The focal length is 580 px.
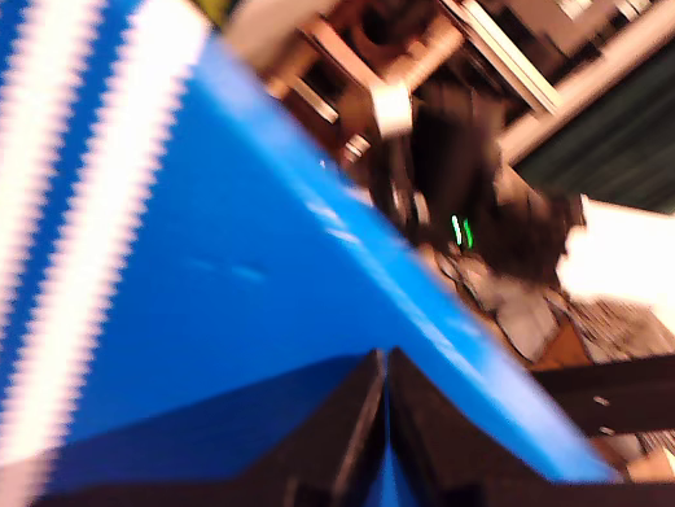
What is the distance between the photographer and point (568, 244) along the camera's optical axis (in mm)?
403

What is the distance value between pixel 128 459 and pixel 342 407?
0.082 meters

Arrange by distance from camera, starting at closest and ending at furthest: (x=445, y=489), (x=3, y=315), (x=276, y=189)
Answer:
1. (x=445, y=489)
2. (x=276, y=189)
3. (x=3, y=315)

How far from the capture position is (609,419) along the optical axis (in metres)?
0.458

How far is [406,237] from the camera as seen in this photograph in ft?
1.369

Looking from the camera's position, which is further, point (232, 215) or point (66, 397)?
point (66, 397)

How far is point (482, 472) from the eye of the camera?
0.261ft

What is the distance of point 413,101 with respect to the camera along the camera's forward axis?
40.7 cm

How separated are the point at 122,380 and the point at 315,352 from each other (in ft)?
0.165

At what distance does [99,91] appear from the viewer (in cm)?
12.4

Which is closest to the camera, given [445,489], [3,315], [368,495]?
[445,489]

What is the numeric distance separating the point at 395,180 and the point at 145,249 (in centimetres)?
28.9

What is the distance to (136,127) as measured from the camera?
12.6cm

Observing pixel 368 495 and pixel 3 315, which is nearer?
pixel 368 495

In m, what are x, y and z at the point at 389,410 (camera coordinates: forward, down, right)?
(0.117, 0.031, 0.010)

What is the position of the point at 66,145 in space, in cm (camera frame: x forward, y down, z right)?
(12.9, -2.3, -5.8)

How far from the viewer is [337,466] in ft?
0.273

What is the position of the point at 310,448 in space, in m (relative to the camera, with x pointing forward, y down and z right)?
(0.089, 0.029, -0.004)

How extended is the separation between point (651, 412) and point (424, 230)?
0.231m

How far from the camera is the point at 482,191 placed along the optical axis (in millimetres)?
410

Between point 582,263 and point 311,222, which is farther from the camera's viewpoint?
point 582,263

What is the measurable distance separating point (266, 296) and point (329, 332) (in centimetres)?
1.7

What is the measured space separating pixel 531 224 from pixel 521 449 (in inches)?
11.48
